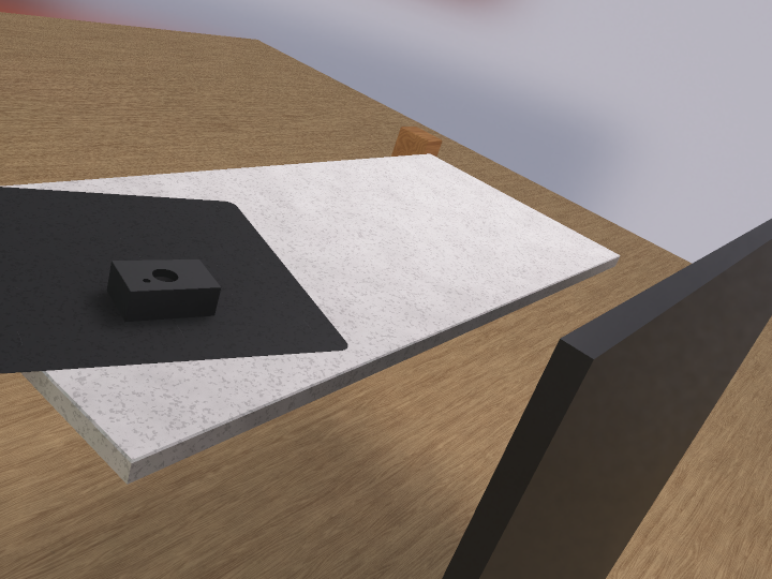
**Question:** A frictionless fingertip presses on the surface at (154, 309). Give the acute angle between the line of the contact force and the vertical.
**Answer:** Around 90 degrees

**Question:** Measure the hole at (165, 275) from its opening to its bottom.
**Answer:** Around 1.1 centimeters

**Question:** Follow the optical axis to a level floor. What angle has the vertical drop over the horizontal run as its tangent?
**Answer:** Around 26 degrees

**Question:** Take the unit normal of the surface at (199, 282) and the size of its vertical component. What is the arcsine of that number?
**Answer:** Around 89 degrees

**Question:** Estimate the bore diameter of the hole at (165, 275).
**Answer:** Around 3.0 centimeters

